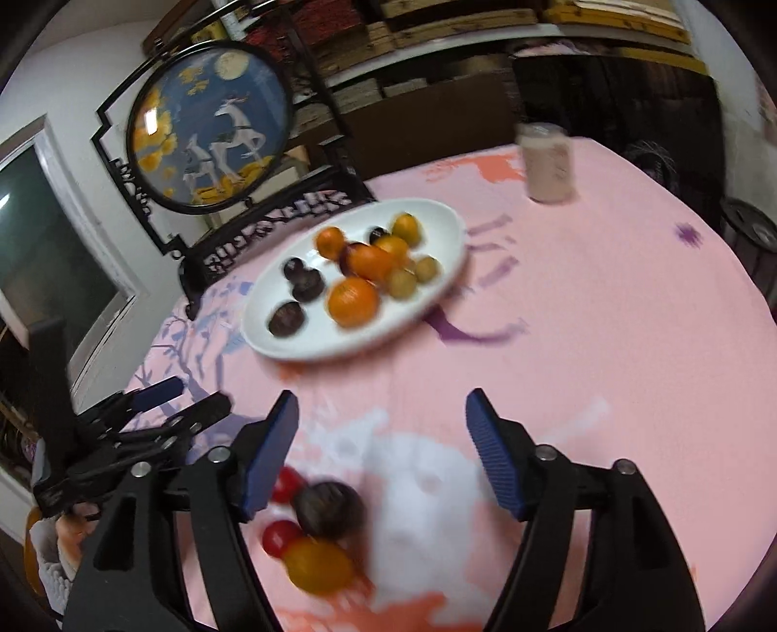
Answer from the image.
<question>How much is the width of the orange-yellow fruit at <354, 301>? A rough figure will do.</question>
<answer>about 44 mm</answer>
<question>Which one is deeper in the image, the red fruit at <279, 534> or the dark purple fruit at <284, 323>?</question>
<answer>the dark purple fruit</answer>
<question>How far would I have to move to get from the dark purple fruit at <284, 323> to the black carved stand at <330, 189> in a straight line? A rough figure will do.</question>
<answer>about 289 mm</answer>
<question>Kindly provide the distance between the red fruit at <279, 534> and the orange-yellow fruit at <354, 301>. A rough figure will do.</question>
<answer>about 184 mm</answer>
